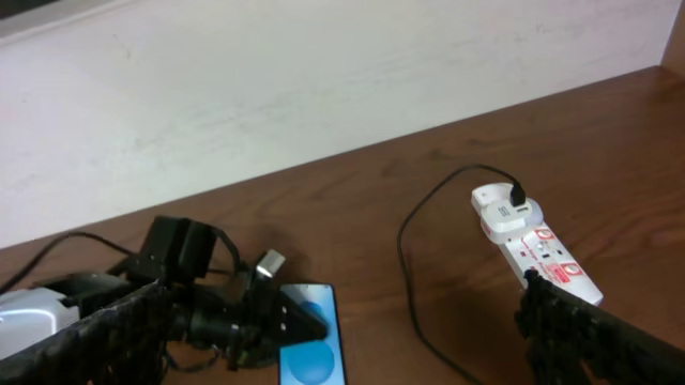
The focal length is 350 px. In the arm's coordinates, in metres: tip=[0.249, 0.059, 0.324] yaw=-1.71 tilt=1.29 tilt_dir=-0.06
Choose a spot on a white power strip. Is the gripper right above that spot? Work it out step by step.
White power strip: at (533, 250)
Where the gripper would land: below the image
Error right in the image ≈ 0.161 m
Error up in the image ≈ 0.225 m
Image right, in the arm's axes = (cos(yaw), sin(yaw)) = (cos(-1.71), sin(-1.71)) = (-0.139, -0.990)
Image up, in the arm's axes = (-sin(yaw), cos(yaw)) = (0.990, -0.139)
Move = error right × image right + error up × image up = 0.161 × (-0.139, -0.990) + 0.225 × (0.990, -0.139) = (0.200, -0.191) m
Target = tip + move = (0.249, 0.059) + (0.200, -0.191) = (0.449, -0.132) m
Distance to move = √(0.200² + (-0.191)²) = 0.277 m
Lined up (within 0.02 m)? 0.277 ≥ 0.02, so no
